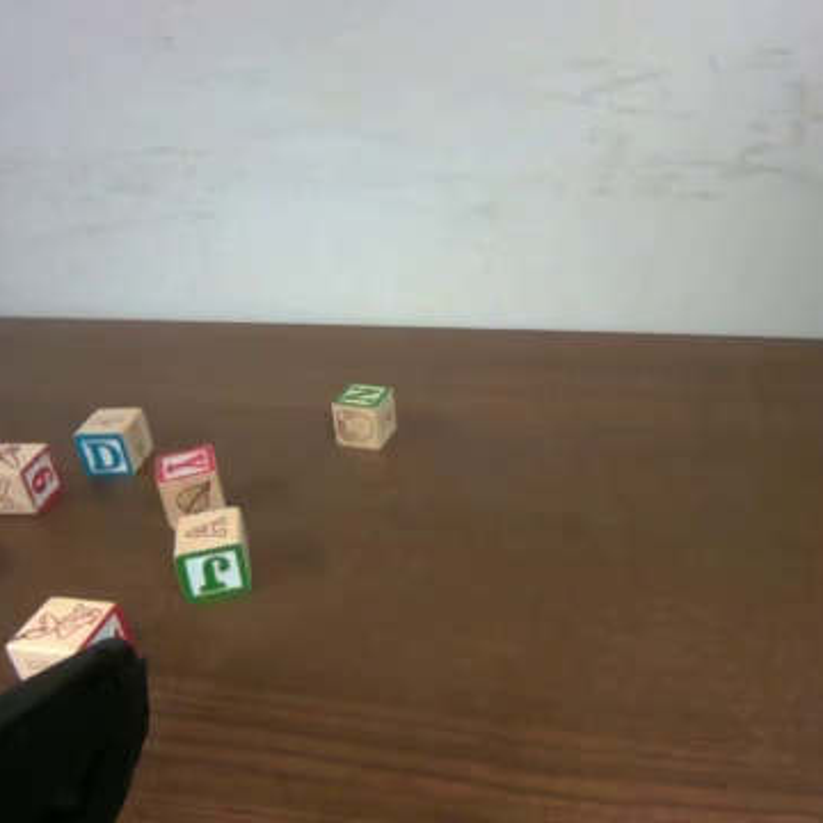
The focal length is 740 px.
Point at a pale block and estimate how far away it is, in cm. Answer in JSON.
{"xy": [362, 410], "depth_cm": 45.8}
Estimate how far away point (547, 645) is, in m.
0.326
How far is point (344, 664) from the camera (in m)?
0.319
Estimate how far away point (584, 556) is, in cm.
37.8
